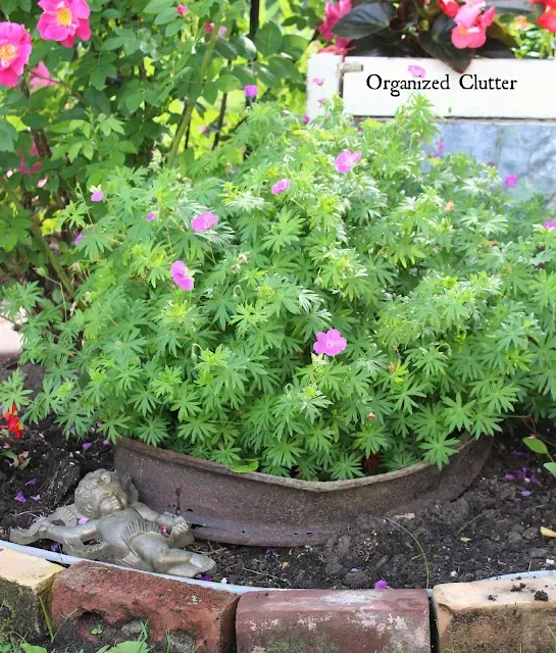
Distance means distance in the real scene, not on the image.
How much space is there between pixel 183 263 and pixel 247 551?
768mm

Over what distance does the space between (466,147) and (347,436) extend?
56.8 inches

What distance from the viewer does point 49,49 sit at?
2.94m

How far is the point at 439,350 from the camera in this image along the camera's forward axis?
2.42 metres

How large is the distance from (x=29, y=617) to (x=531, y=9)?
2612mm

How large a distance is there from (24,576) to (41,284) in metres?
1.75

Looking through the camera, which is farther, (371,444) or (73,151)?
(73,151)

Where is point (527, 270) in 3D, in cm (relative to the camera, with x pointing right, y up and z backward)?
(67, 15, -252)

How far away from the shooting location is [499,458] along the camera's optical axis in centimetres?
280

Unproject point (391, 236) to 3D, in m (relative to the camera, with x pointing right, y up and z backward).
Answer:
(0.29, 0.23, -2.41)

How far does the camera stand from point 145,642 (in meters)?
1.96

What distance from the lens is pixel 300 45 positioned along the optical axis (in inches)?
133

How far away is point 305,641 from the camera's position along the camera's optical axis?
1.91 metres

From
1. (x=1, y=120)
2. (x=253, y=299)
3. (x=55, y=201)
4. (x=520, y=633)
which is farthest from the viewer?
(x=55, y=201)

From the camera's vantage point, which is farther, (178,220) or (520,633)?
(178,220)

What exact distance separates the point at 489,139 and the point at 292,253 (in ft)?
4.58

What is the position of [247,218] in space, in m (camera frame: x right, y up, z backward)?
(-0.08, 0.27, -2.38)

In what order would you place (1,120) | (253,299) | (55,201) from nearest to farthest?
(253,299) → (1,120) → (55,201)

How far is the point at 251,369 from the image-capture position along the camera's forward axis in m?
2.20

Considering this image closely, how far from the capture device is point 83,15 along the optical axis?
267 cm

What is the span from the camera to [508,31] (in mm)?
3688

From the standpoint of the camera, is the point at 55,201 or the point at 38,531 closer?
the point at 38,531

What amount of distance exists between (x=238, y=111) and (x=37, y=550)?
2.44 m
